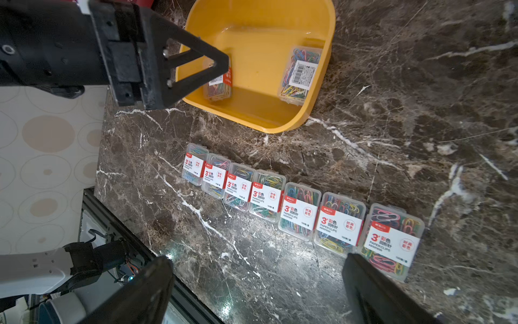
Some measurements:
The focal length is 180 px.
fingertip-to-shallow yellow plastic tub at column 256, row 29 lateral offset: 0.6 centimeters to the left.
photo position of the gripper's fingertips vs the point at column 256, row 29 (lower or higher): Lower.
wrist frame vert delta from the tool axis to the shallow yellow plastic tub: 13.6 centimeters up.
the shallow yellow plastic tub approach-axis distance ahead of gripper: 30.3 centimeters.
